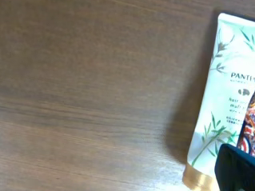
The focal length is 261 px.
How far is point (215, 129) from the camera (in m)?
0.311
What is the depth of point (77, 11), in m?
0.310
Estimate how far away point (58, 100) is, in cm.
33.2
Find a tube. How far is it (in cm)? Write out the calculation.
Location: (232, 104)
Edge pixels: (211, 176), (251, 20)
Apparent size = sqrt((251 - 211)**2 + (176 - 20)**2) = 161 px
Actual size ~ 19.0 cm
Depth = focal length * actual size / apparent size = 261 * 19.0 / 161 = 30.8 cm
